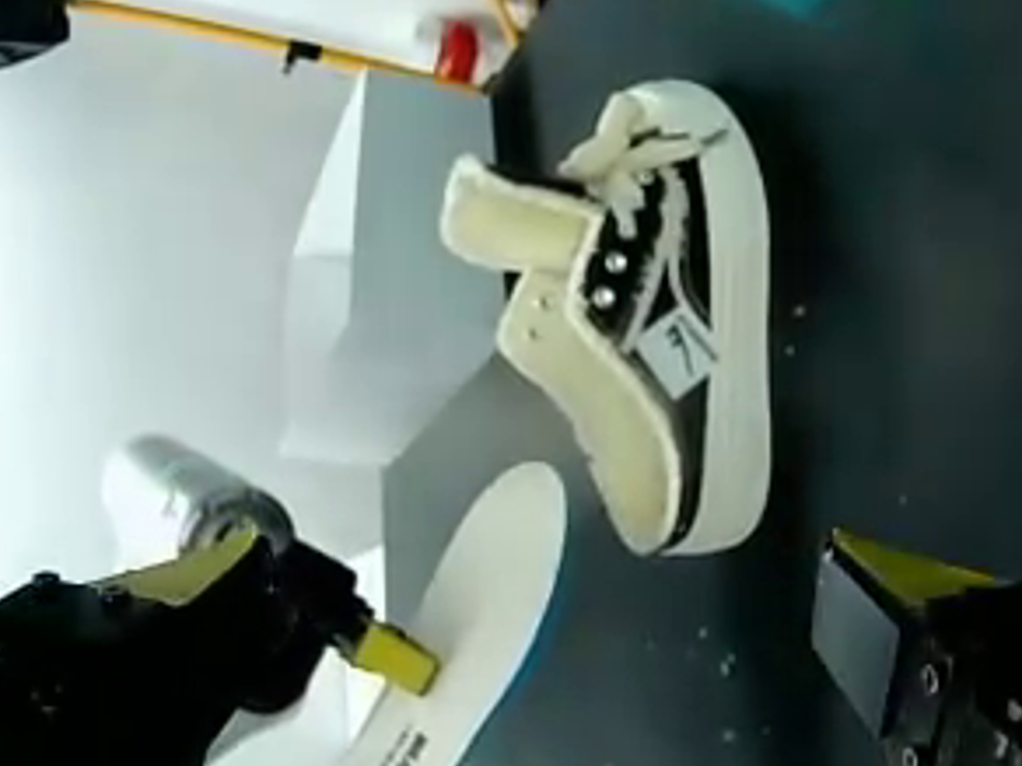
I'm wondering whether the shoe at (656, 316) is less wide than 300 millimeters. yes
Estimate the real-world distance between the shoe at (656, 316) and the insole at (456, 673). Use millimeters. 195 millimeters
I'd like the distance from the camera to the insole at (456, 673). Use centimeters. 31.7 centimeters
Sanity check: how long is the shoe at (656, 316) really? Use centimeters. 21.0 centimeters
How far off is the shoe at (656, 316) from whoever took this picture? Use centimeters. 33.9 centimeters
